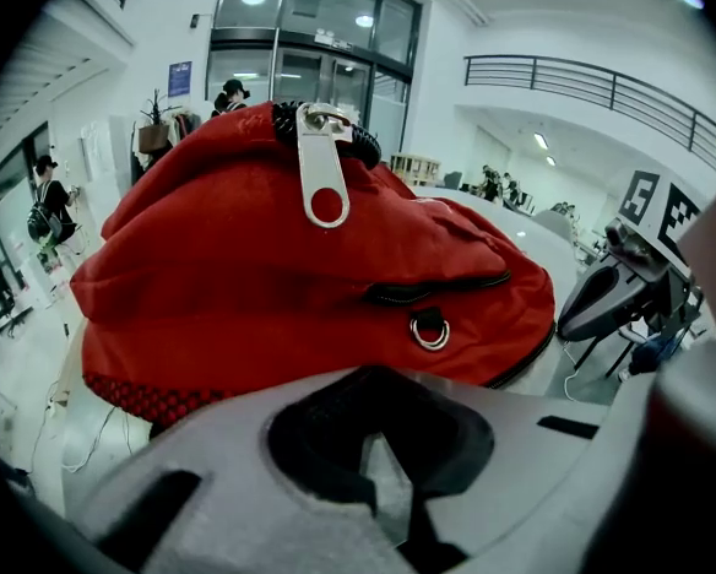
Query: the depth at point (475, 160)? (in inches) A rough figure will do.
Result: It's 152 inches away.
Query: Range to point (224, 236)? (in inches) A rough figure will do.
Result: Point (224, 236) sits about 4 inches away.
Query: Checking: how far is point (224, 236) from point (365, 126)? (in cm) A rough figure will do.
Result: Approximately 384 centimetres.
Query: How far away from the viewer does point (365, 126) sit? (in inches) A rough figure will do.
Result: Point (365, 126) sits about 105 inches away.
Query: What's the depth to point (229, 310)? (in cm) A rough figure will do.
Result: Looks like 10 centimetres.
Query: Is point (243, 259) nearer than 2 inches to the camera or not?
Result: no
